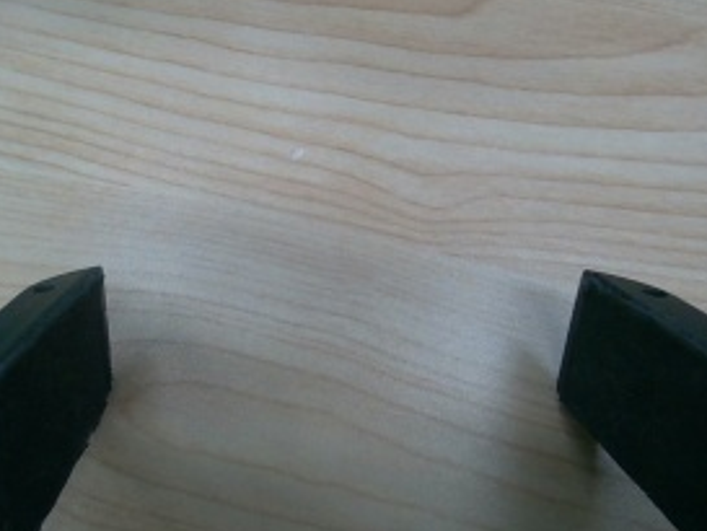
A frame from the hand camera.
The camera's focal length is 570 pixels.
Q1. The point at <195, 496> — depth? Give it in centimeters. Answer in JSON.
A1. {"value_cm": 9.0}

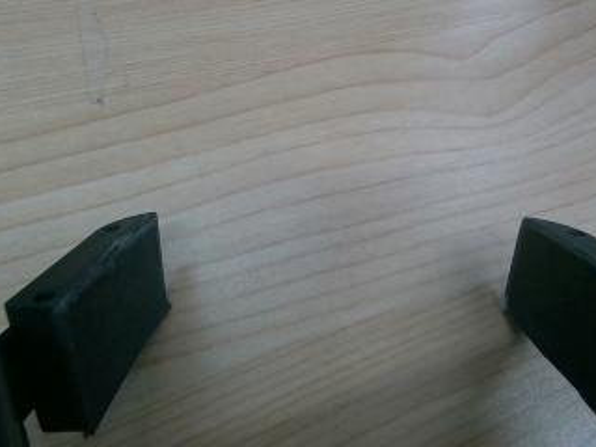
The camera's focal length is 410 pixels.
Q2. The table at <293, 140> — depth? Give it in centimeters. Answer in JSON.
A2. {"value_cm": 12.1}

